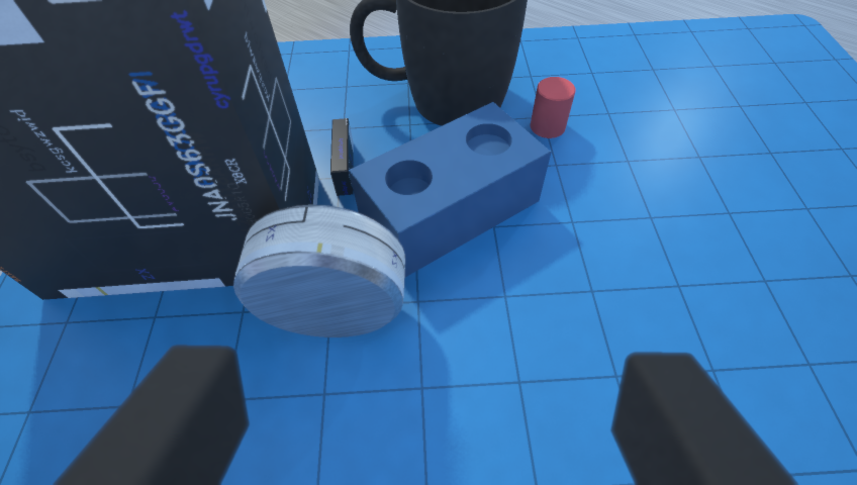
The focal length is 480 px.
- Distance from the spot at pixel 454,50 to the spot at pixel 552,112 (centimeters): 8.7 centimetres
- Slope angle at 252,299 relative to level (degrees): 90 deg
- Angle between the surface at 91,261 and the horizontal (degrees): 90 deg
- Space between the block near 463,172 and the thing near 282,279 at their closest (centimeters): 0.7 centimetres
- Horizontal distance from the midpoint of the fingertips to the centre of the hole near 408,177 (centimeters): 16.9 centimetres
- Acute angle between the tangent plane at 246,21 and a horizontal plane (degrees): 90 deg
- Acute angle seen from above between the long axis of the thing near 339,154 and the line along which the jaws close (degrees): 84 deg
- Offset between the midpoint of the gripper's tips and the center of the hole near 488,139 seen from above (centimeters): 20.3 centimetres
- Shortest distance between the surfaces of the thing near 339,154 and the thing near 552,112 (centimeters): 13.9 centimetres
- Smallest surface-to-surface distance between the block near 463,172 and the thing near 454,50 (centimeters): 2.3 centimetres
